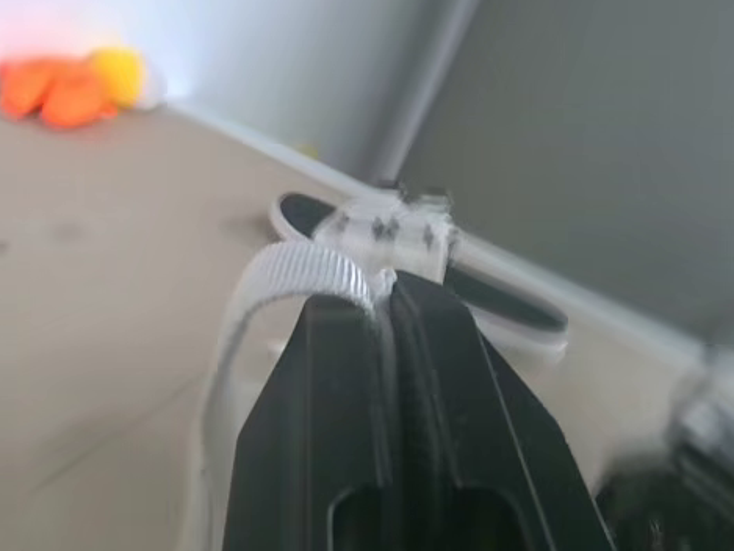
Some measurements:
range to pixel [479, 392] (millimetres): 66
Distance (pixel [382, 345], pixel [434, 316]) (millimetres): 7
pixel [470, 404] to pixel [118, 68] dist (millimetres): 750
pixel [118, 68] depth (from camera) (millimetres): 698
